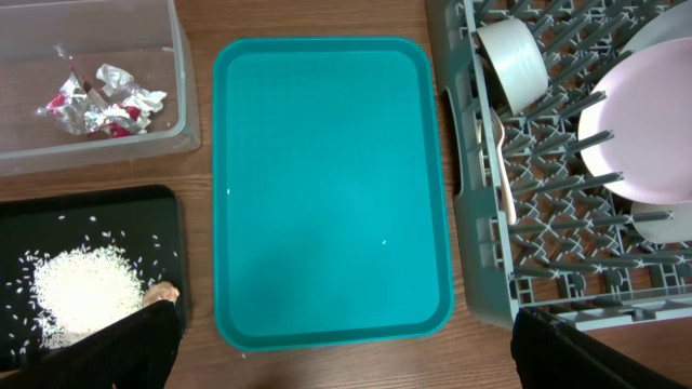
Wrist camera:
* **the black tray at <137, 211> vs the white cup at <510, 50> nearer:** white cup
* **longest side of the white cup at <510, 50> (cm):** 9.9
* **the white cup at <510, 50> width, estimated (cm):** 5.3
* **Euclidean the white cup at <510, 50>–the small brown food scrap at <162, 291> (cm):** 48.9
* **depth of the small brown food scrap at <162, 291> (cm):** 41.9
